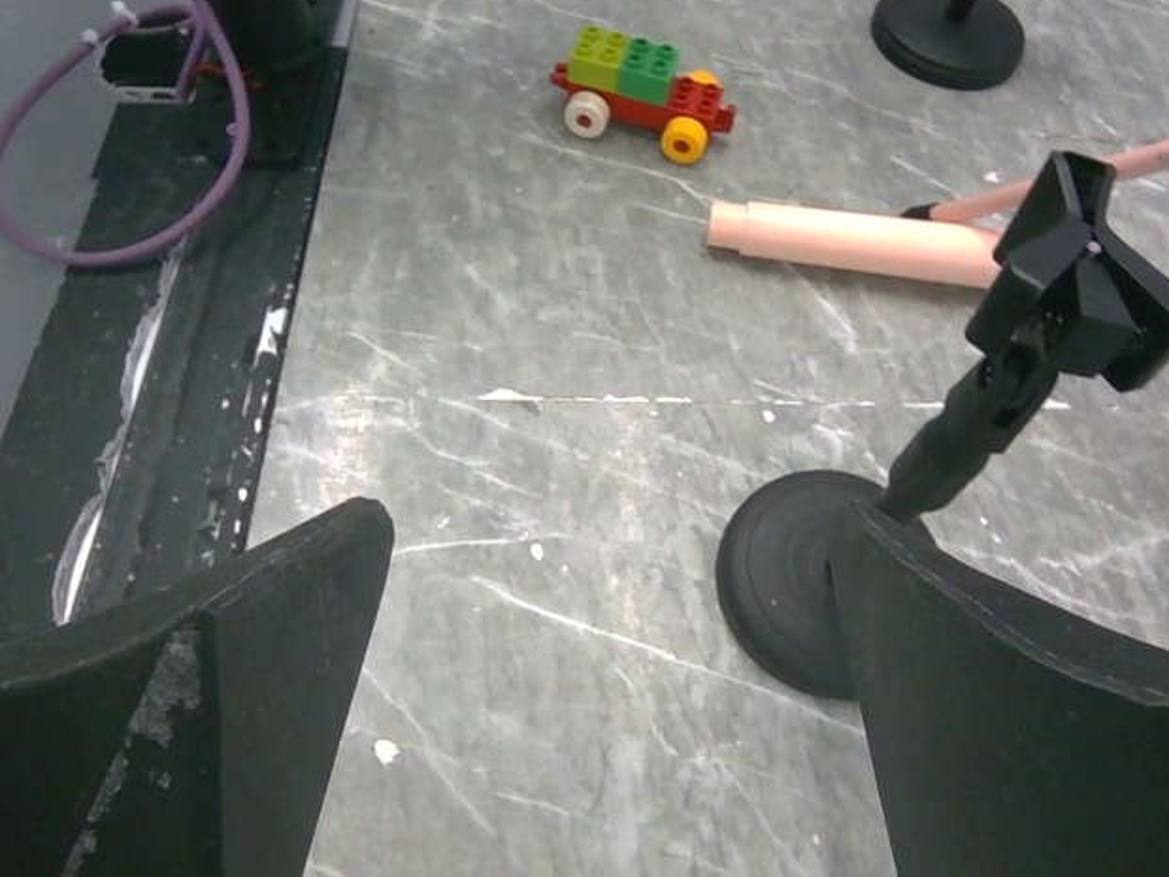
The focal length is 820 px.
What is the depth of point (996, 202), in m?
0.450
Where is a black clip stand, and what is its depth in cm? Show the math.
Pixel: (949, 33)
Opposite edges: (872, 31), (1022, 31)
Span in pixels = 1022 - 872 = 150 px
True span ≈ 11.4 cm
Distance from the camera = focal length * true span / span in pixels = 820 * 11.4 / 150 = 62.3 cm
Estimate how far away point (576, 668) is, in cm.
36.2
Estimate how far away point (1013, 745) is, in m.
0.078
